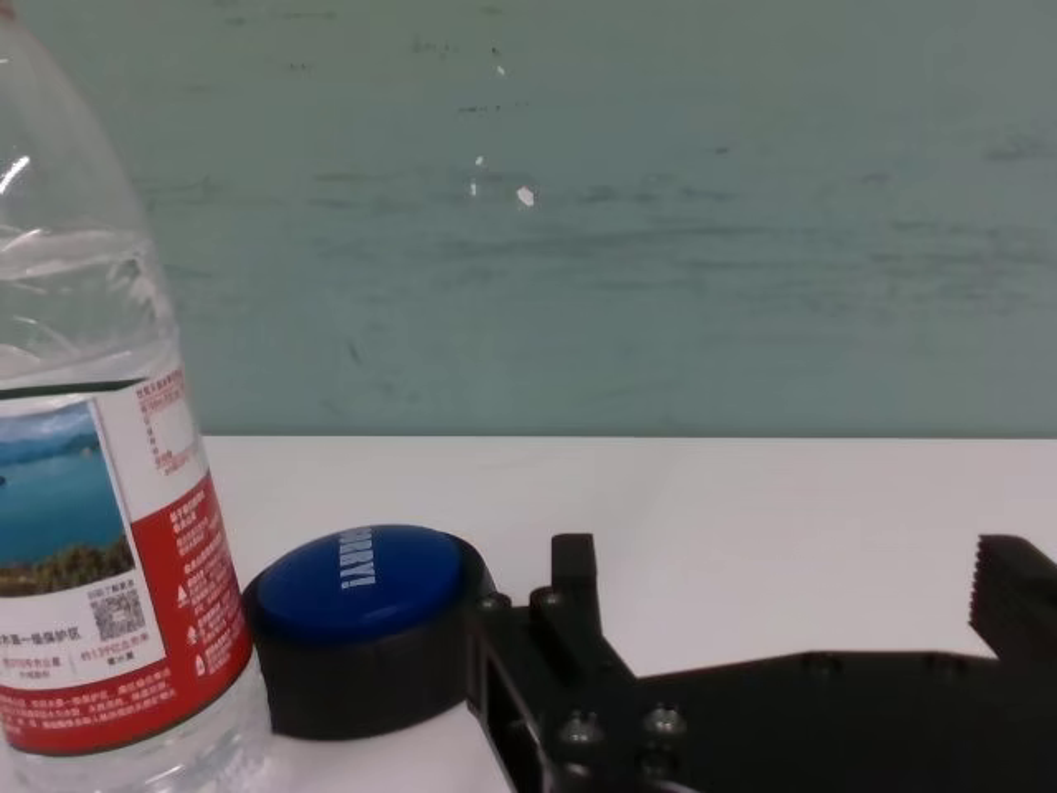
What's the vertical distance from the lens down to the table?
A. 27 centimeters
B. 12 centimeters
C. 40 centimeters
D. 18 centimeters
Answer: D
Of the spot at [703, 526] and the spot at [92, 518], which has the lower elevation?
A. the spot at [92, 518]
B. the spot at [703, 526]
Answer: B
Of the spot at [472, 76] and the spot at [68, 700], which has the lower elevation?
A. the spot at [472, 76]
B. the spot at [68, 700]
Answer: B
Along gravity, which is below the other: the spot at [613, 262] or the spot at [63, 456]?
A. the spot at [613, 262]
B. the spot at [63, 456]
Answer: A
